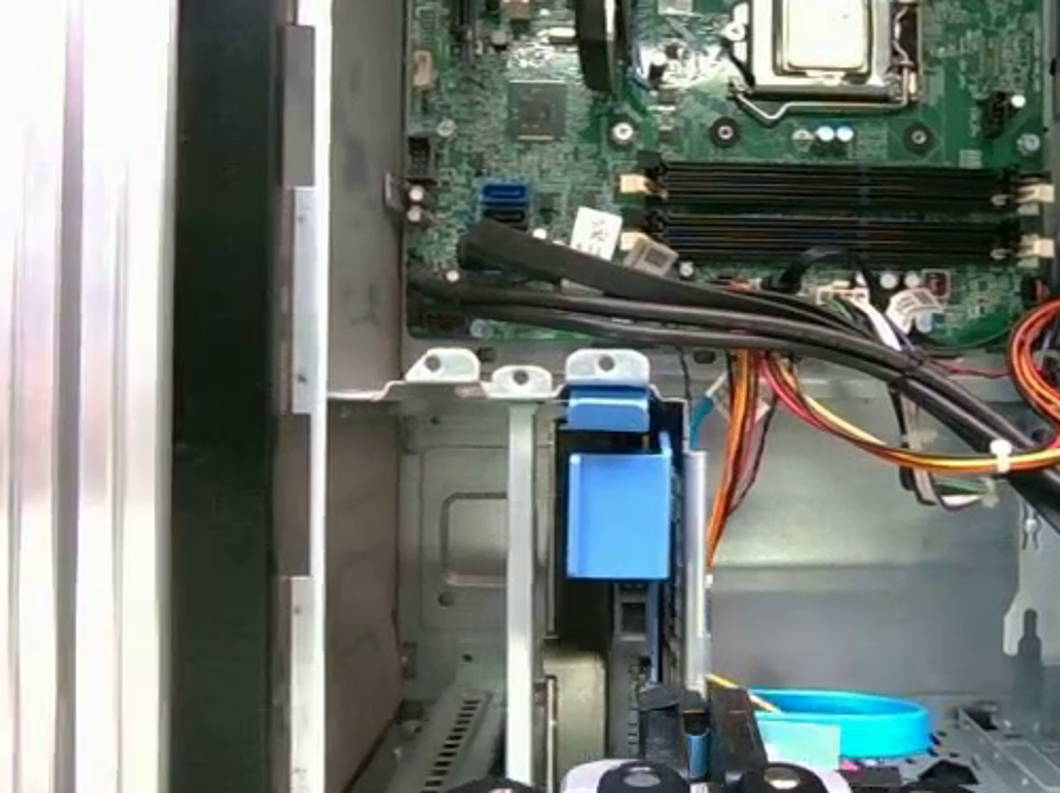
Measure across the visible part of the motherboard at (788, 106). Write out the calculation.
Physical span ~ 24.6 cm
Edge pixels: (406, 102), (1043, 109)
Span in pixels = sqrt((1043 - 406)**2 + (109 - 102)**2) = 637 px
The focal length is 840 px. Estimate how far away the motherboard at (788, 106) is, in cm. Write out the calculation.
Distance = focal length * physical span / span in pixels = 840 * 24.6 / 637 = 32.4 cm
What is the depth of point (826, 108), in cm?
32.0
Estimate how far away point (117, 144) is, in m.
0.156
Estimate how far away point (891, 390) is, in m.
0.270
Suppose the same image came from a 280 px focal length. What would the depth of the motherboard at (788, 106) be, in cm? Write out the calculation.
Distance = focal length * physical span / span in pixels = 280 * 24.6 / 637 = 10.8 cm
